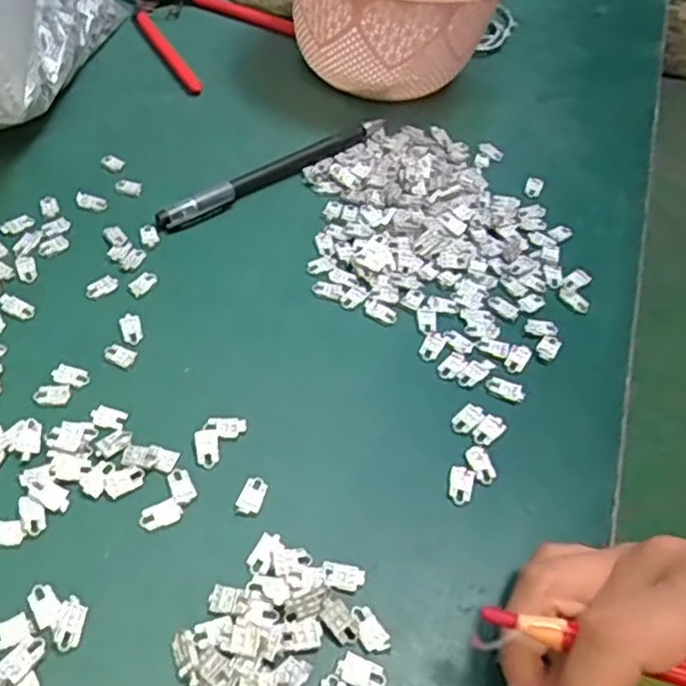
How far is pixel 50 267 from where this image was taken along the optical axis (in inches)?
12.25

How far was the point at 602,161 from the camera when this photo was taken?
17.18 inches

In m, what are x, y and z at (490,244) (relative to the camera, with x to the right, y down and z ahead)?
(0.074, -0.051, 0.363)

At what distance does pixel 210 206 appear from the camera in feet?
1.14

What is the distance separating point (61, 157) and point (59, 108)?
5.0 centimetres

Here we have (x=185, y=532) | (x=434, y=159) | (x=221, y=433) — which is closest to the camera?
(x=185, y=532)

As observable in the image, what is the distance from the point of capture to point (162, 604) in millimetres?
229

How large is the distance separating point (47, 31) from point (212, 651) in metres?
0.35

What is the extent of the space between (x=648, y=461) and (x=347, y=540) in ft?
3.66

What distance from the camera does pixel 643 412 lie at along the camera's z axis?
1.30 m

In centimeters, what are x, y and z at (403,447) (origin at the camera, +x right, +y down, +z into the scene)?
(2.3, 4.2, 28.5)

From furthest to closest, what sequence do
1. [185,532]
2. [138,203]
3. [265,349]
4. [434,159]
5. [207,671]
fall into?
[434,159], [138,203], [265,349], [185,532], [207,671]

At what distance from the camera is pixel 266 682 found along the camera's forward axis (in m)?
0.21

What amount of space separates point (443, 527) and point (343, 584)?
45mm

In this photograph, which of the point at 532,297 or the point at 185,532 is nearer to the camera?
the point at 185,532

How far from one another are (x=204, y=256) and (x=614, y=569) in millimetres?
215

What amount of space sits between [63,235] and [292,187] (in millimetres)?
127

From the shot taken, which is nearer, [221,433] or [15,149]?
[221,433]

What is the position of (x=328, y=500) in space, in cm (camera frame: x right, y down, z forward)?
(-0.7, 5.9, 26.1)

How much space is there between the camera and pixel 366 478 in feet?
0.89

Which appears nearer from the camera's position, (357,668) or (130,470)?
(357,668)

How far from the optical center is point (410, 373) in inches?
12.14

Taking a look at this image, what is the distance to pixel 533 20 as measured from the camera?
0.55 meters
